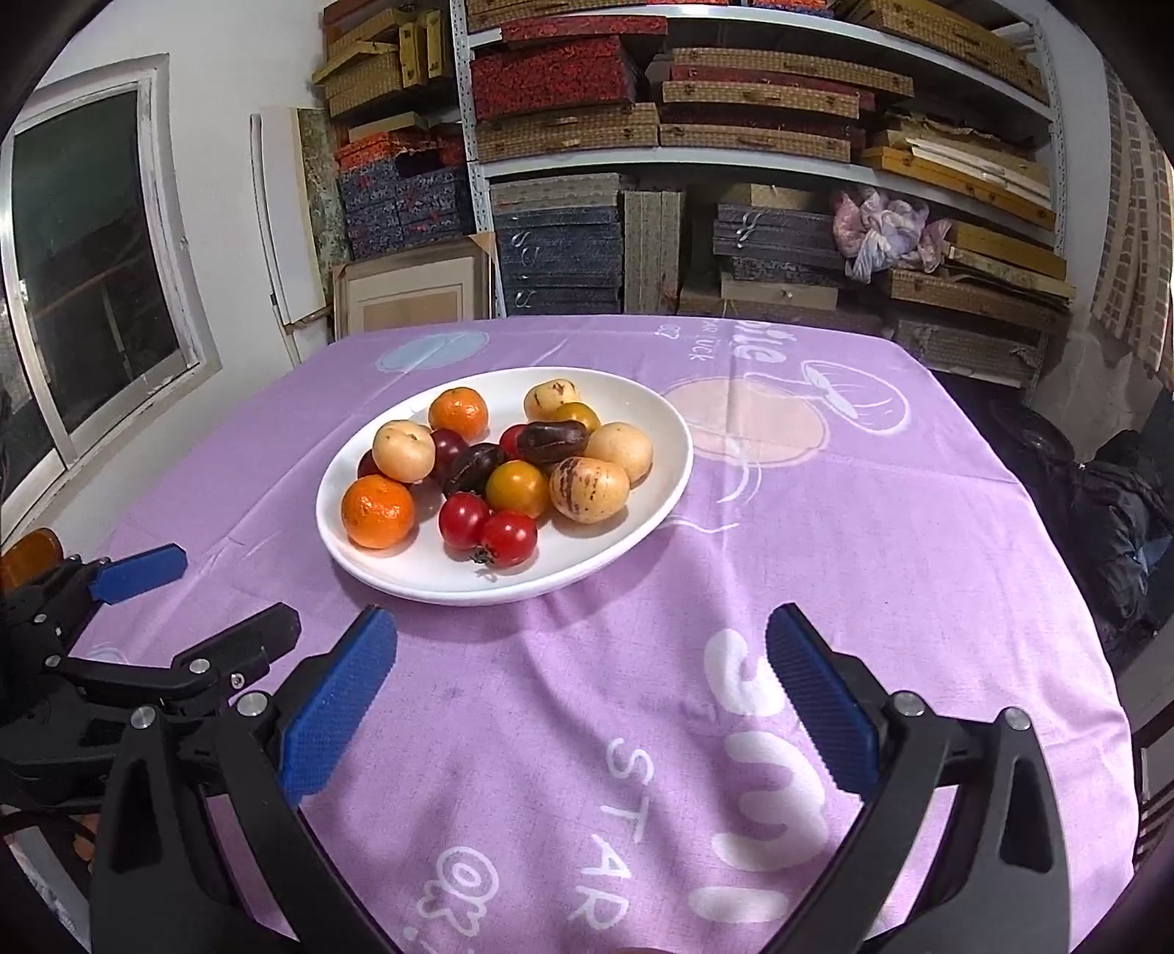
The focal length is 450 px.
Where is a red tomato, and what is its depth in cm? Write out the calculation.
Location: (462, 518)
Endpoints: (453, 548), (472, 493)
Apparent span = √((472 - 453)² + (548 - 493)²) = 58 px
Real span ≈ 3.4 cm
Depth = focal length · real span / apparent span = 450 · 3.4 / 58 = 26.4 cm
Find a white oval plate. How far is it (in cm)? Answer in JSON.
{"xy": [417, 571], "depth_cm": 24.9}
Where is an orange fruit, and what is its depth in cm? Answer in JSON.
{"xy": [376, 505], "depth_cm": 24.7}
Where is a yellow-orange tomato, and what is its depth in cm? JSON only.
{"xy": [519, 488], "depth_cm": 25.8}
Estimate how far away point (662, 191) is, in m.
1.073
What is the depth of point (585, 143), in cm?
98.0
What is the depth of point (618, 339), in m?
0.549
